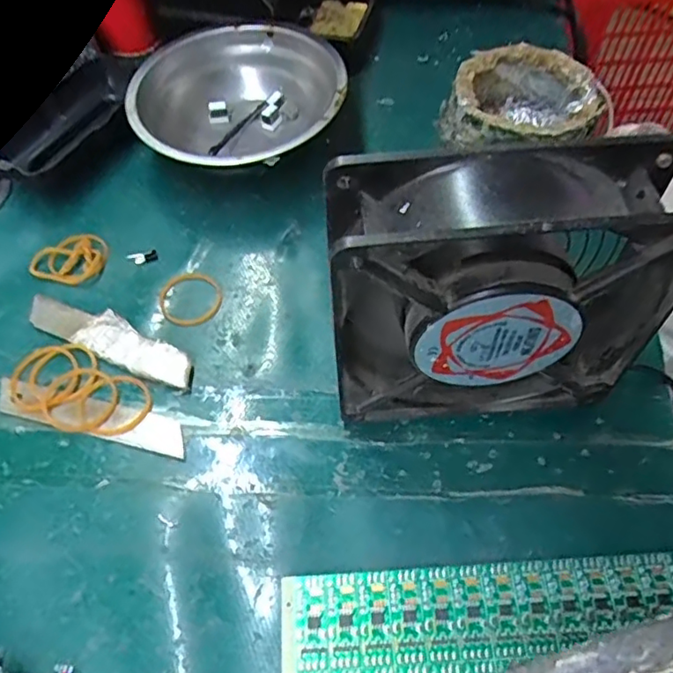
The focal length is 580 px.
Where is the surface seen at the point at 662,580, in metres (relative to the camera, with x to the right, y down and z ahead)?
(0.126, 0.094, 0.223)

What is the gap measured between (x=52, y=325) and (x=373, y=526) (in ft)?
0.62

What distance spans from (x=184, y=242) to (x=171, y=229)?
13 mm

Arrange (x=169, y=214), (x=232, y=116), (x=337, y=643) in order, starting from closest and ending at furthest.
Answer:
(x=337, y=643)
(x=169, y=214)
(x=232, y=116)

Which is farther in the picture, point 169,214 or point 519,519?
point 169,214

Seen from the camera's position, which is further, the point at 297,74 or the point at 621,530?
the point at 297,74

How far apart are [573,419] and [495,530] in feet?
0.21

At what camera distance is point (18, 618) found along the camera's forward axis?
22.5 cm

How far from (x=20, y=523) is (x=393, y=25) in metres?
0.39

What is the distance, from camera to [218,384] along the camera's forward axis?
0.913 feet

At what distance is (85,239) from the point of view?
1.059 ft

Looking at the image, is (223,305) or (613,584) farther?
(223,305)

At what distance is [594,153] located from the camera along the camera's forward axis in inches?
7.40

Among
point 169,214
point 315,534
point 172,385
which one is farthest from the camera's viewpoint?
point 169,214

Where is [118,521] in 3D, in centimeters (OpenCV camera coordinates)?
(-9.1, 7.7, 24.2)

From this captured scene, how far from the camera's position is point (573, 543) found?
233 millimetres

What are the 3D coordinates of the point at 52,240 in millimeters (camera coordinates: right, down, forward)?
(-161, -55, 329)

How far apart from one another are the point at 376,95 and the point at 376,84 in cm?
1.2

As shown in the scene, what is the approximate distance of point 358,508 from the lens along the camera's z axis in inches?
9.60

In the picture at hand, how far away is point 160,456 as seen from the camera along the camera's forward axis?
257mm

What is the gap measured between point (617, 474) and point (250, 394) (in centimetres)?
16.7

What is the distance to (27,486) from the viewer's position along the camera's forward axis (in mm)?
252

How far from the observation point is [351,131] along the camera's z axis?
0.37 m
